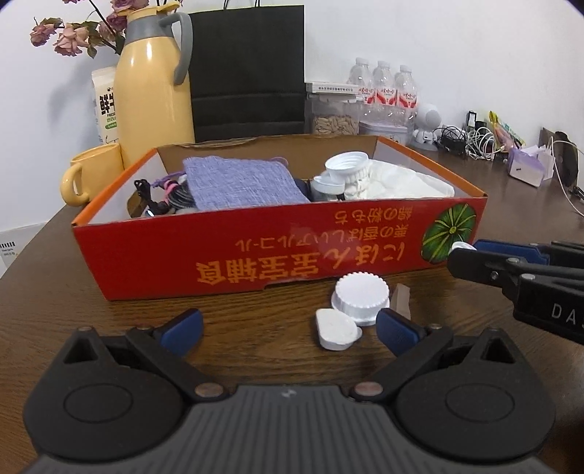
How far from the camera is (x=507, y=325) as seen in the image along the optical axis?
0.16 metres

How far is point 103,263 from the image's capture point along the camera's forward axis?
16.2 centimetres

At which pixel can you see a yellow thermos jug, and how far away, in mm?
[153, 91], 337 mm

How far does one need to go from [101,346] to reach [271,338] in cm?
11.2

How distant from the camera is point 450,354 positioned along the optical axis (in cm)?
7.9

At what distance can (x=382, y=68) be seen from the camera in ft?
1.86

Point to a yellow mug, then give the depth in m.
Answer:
(91,175), 0.340 m

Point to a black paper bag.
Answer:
(248, 73)

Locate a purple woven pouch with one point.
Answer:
(240, 182)

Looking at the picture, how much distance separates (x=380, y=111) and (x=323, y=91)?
0.21 m

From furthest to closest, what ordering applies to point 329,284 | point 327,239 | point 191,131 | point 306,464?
1. point 191,131
2. point 329,284
3. point 327,239
4. point 306,464

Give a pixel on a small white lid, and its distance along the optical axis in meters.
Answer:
[337,328], 0.157 meters

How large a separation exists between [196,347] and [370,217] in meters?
0.14

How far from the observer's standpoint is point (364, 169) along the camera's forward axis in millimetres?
236

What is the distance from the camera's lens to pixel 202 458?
0.120ft

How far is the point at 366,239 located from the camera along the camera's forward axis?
18.7cm

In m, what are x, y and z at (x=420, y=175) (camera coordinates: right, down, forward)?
(0.125, -0.066, 0.236)

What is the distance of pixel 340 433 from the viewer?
45 millimetres

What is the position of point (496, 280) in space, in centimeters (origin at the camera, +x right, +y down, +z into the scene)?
(11.5, 2.1, 11.9)

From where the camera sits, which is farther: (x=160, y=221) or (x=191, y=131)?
(x=191, y=131)

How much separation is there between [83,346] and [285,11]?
60.1cm

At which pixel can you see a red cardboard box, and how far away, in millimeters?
(233,255), 175 millimeters

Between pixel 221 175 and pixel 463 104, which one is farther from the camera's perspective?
pixel 463 104
